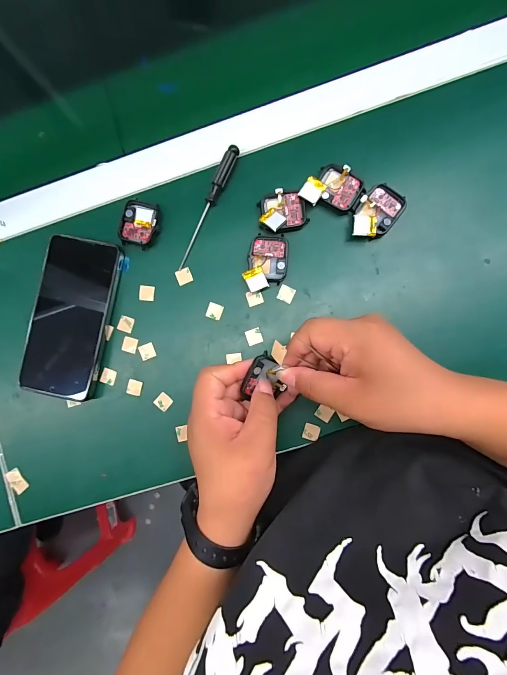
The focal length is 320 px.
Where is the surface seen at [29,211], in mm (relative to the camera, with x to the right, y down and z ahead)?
(-256, -144, 362)

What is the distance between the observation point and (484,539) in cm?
19.8

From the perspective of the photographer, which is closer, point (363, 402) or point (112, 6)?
point (363, 402)

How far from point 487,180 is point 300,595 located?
1.309ft

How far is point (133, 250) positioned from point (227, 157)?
133 mm

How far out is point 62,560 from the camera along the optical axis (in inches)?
42.80

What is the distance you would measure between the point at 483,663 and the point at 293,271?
28.3cm

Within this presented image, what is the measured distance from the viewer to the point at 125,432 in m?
0.328

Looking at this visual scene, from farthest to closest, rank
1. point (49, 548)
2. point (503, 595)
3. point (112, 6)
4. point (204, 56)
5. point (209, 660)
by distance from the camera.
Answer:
1. point (49, 548)
2. point (112, 6)
3. point (204, 56)
4. point (209, 660)
5. point (503, 595)

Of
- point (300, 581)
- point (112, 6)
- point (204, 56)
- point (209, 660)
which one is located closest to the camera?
point (209, 660)

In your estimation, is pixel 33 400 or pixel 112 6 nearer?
pixel 33 400

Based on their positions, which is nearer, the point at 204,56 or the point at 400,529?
the point at 400,529

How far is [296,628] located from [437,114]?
0.437 m

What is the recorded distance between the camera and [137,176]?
0.433 m

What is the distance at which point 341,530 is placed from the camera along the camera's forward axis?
0.237 m

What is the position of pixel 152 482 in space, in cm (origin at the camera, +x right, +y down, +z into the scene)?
(-10.3, 14.8, 32.2)

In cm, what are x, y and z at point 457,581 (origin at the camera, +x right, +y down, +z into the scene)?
(11.7, 14.0, 18.1)

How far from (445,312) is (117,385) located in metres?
0.335

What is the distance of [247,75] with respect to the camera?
1.806 feet

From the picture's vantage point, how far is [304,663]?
0.562ft

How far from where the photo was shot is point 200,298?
12.79 inches

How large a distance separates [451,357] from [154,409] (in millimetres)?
295

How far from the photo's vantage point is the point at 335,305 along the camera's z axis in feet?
1.028
